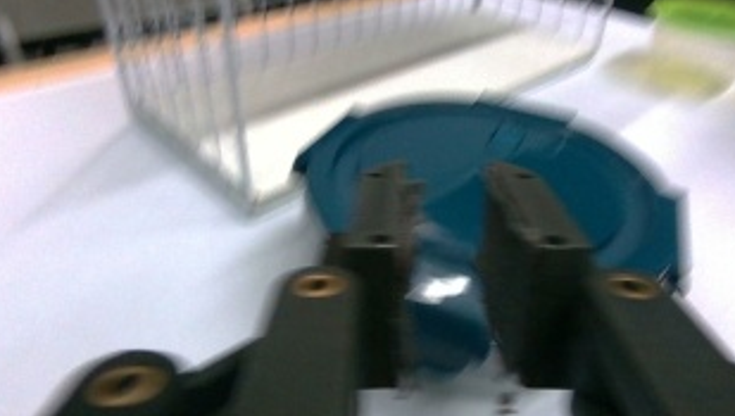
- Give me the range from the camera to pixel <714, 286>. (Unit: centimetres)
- 25.7 cm
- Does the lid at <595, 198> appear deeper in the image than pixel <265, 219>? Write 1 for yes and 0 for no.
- 0
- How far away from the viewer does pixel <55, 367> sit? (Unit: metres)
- 0.216 m
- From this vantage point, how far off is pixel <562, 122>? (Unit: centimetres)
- 24.4 cm
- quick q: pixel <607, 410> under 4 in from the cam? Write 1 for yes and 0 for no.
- 1
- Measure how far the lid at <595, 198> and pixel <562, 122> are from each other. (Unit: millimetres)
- 56 mm
